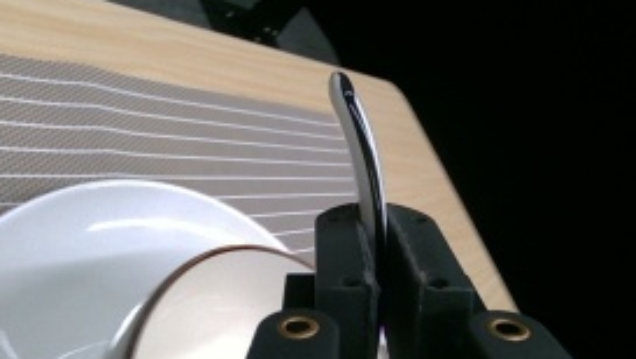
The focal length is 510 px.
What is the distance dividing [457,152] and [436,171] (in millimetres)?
920

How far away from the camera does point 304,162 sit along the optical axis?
360 millimetres

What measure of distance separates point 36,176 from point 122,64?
0.308ft

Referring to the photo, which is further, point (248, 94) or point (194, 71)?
point (248, 94)

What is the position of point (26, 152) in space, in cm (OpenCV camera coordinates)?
(-12.2, -1.1, 21.4)

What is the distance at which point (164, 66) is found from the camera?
1.003 feet

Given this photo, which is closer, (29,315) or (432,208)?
(29,315)

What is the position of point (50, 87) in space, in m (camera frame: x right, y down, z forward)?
(-0.125, -0.043, 0.240)

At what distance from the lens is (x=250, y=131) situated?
0.333 m

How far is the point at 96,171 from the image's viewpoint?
0.233 metres

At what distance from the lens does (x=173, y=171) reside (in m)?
0.268

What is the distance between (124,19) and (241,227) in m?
0.145

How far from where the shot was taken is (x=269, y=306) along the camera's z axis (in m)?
0.194

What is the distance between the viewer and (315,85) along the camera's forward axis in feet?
1.413

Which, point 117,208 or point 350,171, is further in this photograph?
point 350,171

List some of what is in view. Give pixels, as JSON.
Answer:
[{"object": "bowl", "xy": [194, 318]}, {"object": "spoon", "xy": [362, 155]}]

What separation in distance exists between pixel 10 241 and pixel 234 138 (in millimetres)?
158

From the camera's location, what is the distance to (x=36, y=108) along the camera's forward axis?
22.9 cm
